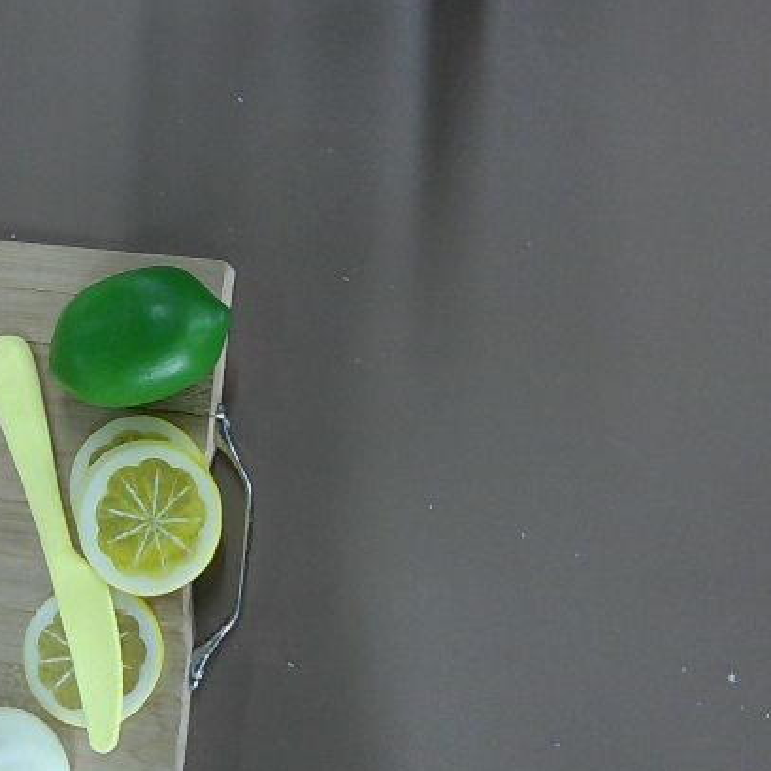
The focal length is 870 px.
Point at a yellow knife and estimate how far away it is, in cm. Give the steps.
Position in the image: (85, 598)
Edge pixels: (5, 337), (118, 732)
Apparent size = sqrt((118 - 5)^2 + (732 - 337)^2) = 411 px
True size ≈ 16.7 cm
Distance = focal length * true size / apparent size = 870 * 16.7 / 411 = 35.4 cm
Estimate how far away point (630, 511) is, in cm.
35.5
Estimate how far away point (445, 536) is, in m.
0.362
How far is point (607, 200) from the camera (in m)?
0.363
